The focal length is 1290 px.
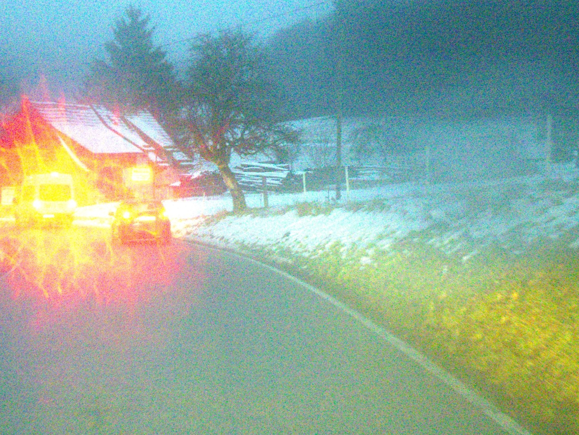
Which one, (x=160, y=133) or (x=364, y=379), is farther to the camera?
(x=160, y=133)

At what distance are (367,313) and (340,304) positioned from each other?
915mm

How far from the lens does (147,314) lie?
16.3 meters

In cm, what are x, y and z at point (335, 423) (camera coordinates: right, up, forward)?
(31, -135, 859)

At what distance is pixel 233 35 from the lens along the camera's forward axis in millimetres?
47915

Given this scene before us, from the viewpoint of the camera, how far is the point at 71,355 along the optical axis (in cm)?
1220

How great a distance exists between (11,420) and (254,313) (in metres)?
7.34

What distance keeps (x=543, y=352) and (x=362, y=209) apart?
2015 cm

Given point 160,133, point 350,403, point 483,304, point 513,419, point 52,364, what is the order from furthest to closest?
point 160,133 → point 483,304 → point 52,364 → point 350,403 → point 513,419

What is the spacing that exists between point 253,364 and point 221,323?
10.9 feet

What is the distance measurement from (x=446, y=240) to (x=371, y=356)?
6.05 metres

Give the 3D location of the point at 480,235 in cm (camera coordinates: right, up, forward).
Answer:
(246, -23, 1671)

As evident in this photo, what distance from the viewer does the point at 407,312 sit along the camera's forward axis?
14.8 meters

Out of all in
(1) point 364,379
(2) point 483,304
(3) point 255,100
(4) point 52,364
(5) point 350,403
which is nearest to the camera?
(5) point 350,403

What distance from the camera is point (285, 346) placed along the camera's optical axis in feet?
41.4

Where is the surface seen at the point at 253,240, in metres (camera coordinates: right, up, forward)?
(-1.00, -0.61, 35.41)

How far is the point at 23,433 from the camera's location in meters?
8.23

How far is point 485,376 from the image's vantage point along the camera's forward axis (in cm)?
1024

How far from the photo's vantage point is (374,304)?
17.0 metres

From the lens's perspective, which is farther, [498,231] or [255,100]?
[255,100]

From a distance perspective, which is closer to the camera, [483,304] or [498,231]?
[483,304]

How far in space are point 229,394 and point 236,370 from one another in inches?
46.0

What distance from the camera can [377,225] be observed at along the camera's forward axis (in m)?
25.8
